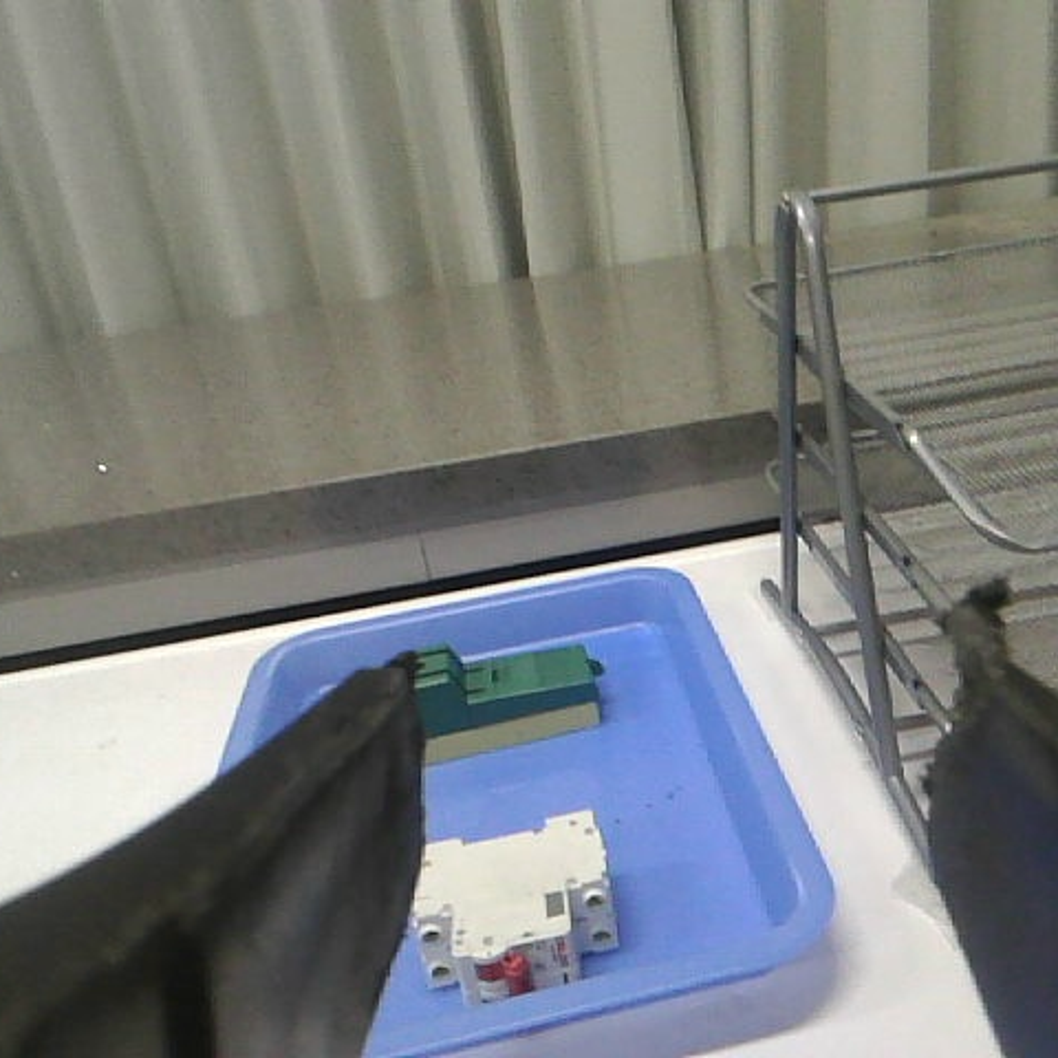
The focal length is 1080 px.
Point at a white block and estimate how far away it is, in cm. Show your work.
Position in the image: (519, 904)
Endpoints: (500, 839), (532, 990)
Apparent size = √((532 - 500)² + (990 - 839)²) = 154 px
True size ≈ 6.3 cm
Distance = focal length · true size / apparent size = 1080 · 6.3 / 154 = 44.2 cm
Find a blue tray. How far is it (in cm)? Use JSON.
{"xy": [726, 761], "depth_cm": 51.6}
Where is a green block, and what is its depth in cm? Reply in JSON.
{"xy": [510, 695], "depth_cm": 56.0}
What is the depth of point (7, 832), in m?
0.56
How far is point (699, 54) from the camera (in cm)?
123.3
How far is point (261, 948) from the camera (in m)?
0.08
